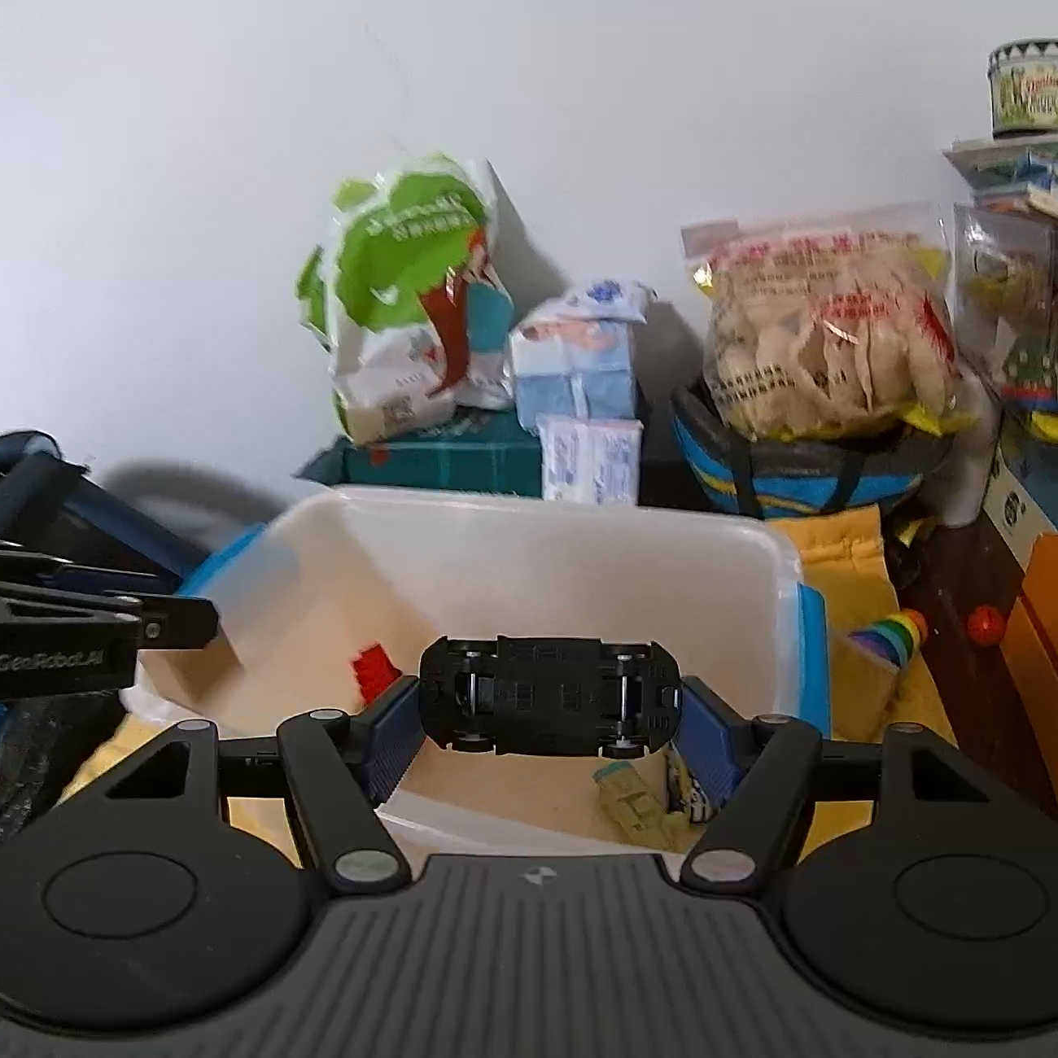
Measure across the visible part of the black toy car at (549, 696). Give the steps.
Actual size ~ 2.7 cm
Endpoints: (547, 756), (552, 637)
Apparent size = sqrt((552 - 547)**2 + (756 - 637)**2) = 119 px
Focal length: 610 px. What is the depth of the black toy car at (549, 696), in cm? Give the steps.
Depth = focal length * actual size / apparent size = 610 * 2.7 / 119 = 13.8 cm
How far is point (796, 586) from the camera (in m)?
0.23
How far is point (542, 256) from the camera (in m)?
0.60
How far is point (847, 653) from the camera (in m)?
0.32
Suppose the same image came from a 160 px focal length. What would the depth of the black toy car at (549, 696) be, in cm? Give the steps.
Depth = focal length * actual size / apparent size = 160 * 2.7 / 119 = 3.6 cm
